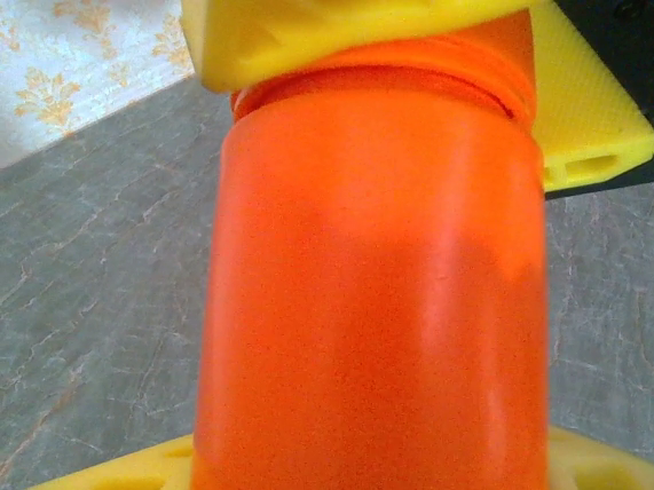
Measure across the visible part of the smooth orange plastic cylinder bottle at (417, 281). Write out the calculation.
True size ≈ 4.7 cm
Endpoints: (210, 281), (544, 281)
Size in pixels = 544 − 210 = 334 px
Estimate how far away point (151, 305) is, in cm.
31.5
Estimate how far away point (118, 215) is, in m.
0.370
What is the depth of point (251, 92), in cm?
6.4
